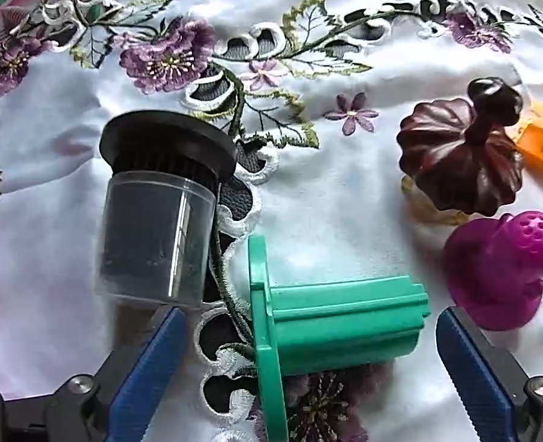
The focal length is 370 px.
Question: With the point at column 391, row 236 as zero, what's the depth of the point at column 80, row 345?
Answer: -2.3 centimeters

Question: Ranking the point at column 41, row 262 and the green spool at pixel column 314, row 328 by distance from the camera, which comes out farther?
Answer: the point at column 41, row 262

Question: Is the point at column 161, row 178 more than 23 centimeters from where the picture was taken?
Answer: no

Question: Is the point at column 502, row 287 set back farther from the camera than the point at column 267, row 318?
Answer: yes

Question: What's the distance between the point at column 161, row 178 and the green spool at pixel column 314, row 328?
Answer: 7.1 centimeters

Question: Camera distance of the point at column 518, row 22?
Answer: 24.5 centimeters

